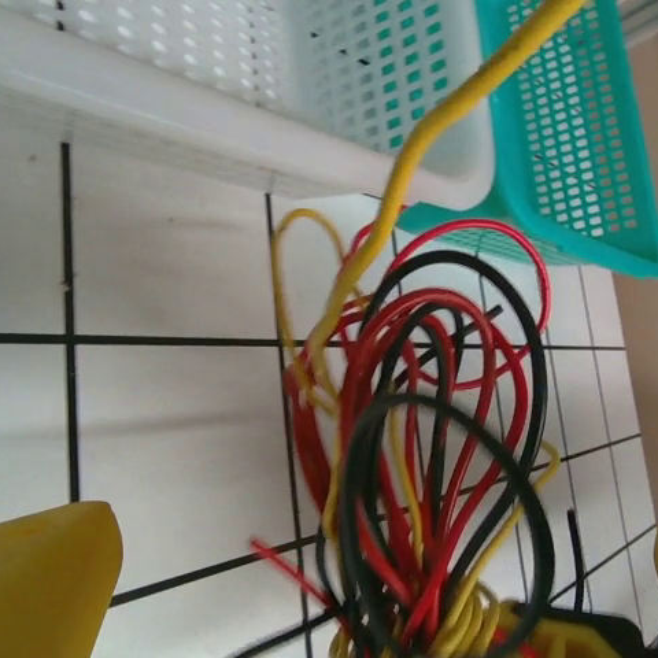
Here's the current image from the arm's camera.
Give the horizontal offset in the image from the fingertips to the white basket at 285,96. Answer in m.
Left: 0.056m
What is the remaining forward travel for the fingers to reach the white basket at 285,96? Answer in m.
Approx. 0.267m
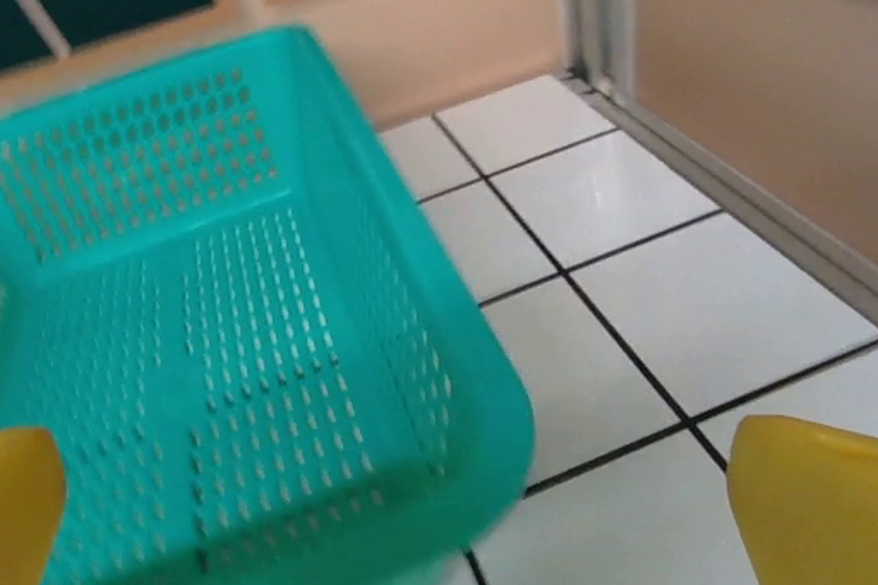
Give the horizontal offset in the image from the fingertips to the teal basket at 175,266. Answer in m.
Left: 0.127m
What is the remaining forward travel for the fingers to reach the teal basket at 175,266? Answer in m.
Approx. 0.293m
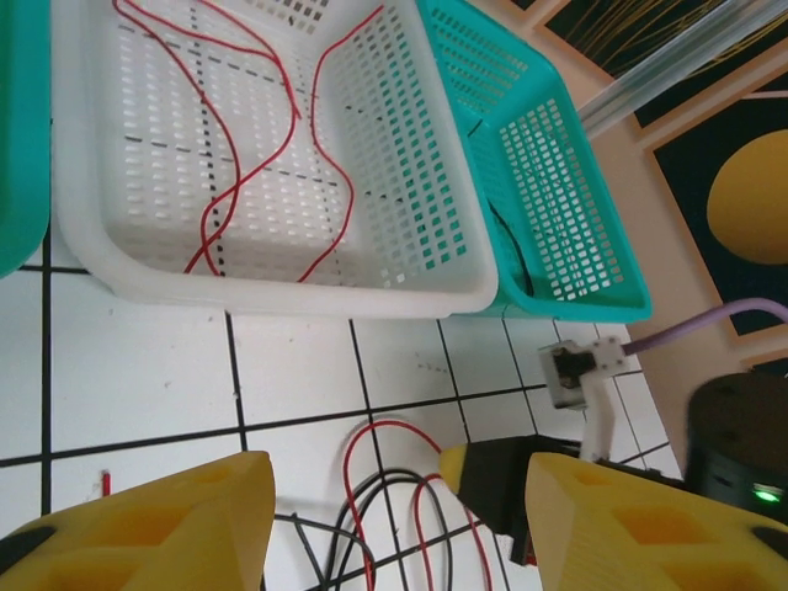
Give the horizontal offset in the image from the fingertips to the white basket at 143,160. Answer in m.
Left: 0.166m
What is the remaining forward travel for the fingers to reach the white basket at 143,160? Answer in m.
Approx. 0.256m
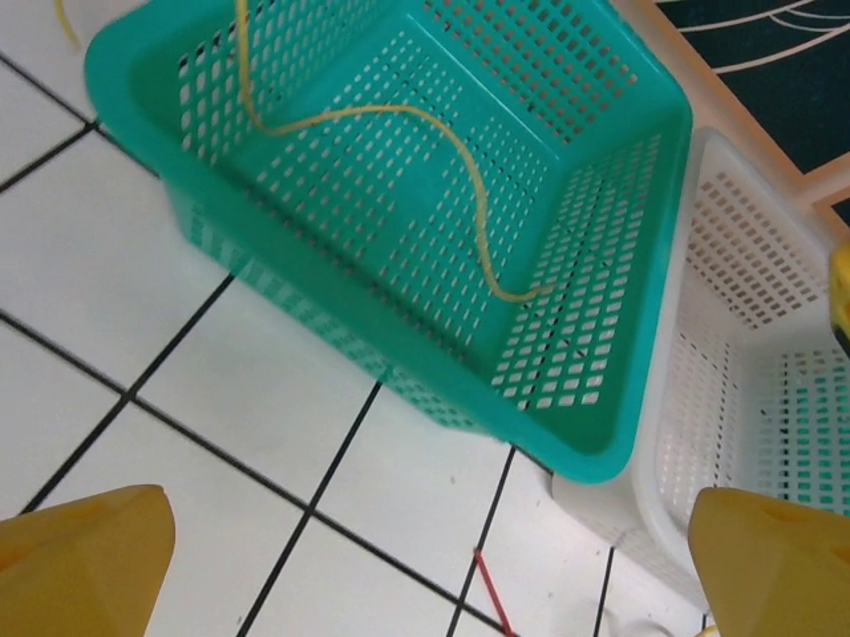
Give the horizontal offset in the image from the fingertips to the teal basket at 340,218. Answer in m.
Left: 0.053m
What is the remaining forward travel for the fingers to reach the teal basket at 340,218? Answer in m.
Approx. 0.245m
